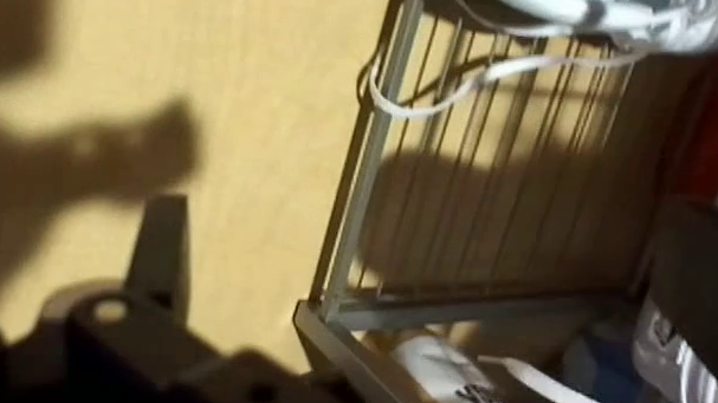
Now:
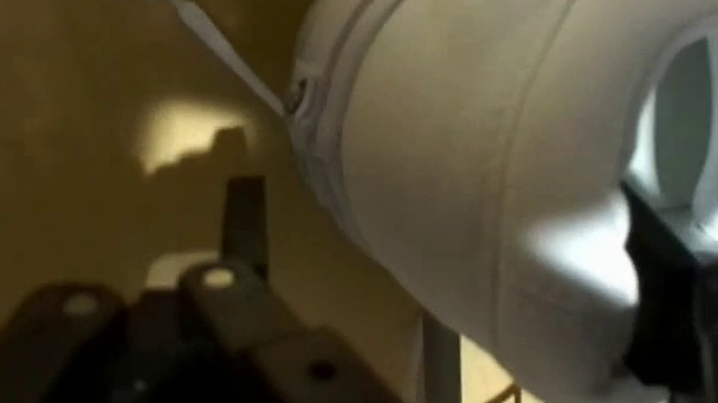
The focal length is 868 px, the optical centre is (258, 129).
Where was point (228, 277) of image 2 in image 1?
on the gripper
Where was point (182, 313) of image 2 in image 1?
on the gripper
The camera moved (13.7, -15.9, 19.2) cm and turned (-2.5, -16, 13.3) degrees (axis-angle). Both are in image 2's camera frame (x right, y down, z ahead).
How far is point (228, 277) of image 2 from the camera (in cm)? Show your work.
In image 1: it moves with the camera, so can't triangulate
Depth ~ 12.3 cm
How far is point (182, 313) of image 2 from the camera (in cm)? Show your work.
In image 1: it moves with the camera, so can't triangulate
Depth ~ 11.9 cm
